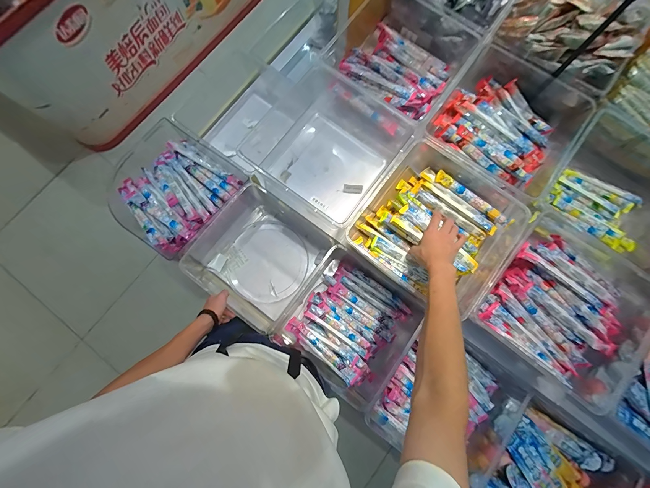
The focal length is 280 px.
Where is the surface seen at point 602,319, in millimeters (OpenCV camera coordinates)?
(589, 160, 589)

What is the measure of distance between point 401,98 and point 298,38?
1.884 feet

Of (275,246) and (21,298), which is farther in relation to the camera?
(21,298)

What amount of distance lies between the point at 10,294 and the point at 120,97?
1.377 m

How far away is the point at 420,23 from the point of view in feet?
2.524

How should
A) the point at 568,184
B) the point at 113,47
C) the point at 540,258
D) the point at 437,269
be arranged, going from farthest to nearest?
the point at 113,47
the point at 568,184
the point at 540,258
the point at 437,269

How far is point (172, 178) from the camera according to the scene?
2.560 ft

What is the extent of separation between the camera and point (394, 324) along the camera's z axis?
794 mm

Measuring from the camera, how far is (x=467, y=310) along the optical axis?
558mm

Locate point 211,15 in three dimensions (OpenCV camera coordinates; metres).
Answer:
(-0.693, -1.392, 1.692)

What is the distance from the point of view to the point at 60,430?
0.254 m

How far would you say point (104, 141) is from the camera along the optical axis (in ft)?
5.386

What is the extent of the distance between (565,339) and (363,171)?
603 millimetres

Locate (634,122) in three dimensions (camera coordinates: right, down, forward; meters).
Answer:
(0.728, -0.284, 0.653)

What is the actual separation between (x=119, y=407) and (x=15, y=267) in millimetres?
2204

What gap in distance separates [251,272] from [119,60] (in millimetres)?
1424

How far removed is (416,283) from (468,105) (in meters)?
0.452

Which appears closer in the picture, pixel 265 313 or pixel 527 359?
pixel 527 359

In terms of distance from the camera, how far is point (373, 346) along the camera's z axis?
0.759 meters

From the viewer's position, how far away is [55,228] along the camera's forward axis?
1.816 m

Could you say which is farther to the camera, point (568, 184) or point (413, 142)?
point (568, 184)

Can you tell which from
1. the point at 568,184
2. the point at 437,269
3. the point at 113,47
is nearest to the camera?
the point at 437,269

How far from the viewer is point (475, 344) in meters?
0.676
